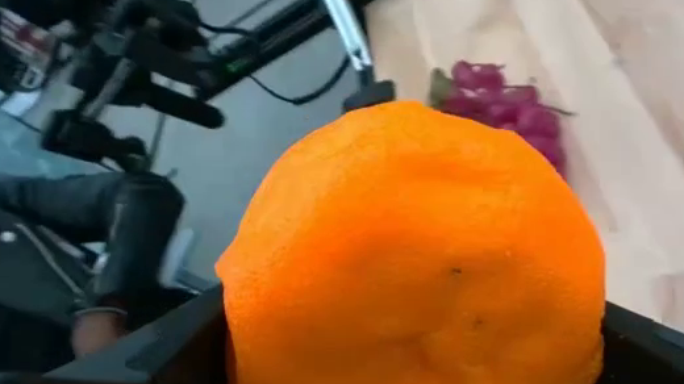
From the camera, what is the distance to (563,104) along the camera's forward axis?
1.066 ft

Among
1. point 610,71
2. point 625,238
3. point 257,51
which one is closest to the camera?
point 625,238

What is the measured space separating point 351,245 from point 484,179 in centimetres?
2.5

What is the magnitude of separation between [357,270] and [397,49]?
43.4 cm

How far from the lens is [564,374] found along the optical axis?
0.069 m

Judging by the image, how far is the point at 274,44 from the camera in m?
0.594

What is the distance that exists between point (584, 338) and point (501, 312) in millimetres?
16

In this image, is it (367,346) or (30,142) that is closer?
(367,346)

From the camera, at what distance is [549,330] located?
0.222 feet

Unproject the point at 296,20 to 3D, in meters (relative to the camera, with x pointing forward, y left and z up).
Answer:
(0.588, 0.060, 0.230)

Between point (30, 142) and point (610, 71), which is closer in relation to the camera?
point (610, 71)

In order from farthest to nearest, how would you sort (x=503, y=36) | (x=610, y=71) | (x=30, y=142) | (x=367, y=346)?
1. (x=30, y=142)
2. (x=503, y=36)
3. (x=610, y=71)
4. (x=367, y=346)

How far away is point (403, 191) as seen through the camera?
2.78 inches

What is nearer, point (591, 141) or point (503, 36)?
point (591, 141)

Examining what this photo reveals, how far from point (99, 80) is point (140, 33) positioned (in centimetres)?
6.2

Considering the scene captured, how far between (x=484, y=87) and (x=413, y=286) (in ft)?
0.907

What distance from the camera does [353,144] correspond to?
2.99 inches

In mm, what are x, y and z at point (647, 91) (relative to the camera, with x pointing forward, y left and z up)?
(294, -214, 70)

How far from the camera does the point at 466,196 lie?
0.070 metres

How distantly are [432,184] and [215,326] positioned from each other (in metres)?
0.046

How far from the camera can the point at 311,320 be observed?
68 mm

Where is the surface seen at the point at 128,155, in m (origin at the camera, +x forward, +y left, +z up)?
(0.501, 0.246, 0.041)

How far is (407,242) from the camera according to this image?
6.8cm
